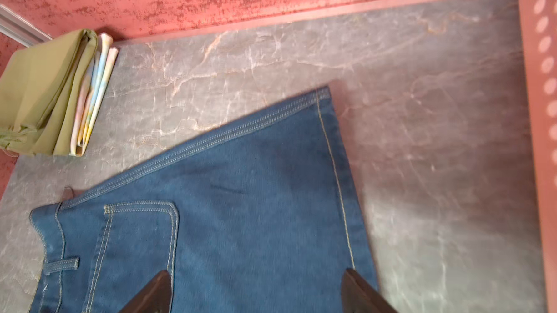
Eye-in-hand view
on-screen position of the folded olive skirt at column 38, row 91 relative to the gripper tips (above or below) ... Above.
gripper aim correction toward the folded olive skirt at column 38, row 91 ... 339 millimetres to the left, then 31 millimetres up.
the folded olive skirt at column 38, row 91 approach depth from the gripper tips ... 290 millimetres.
